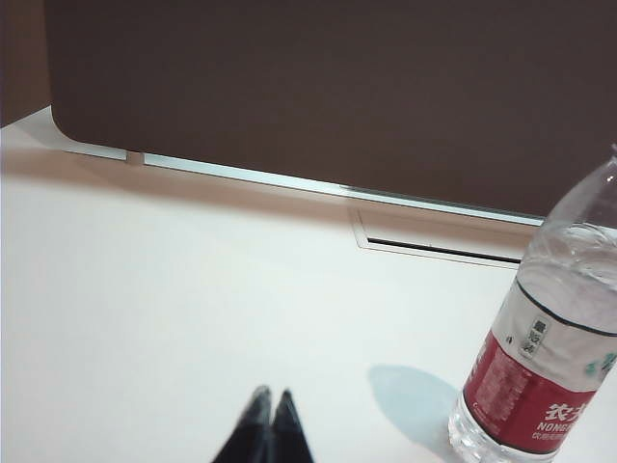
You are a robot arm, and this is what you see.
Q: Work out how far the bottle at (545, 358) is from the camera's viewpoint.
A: About 0.232m
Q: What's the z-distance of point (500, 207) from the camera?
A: About 0.680m
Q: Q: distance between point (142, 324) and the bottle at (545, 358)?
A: About 0.281m
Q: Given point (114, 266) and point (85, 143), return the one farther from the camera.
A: Point (85, 143)
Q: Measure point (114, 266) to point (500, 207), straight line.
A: About 0.550m
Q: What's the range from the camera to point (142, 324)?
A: About 0.344m
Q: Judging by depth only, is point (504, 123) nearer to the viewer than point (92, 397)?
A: No
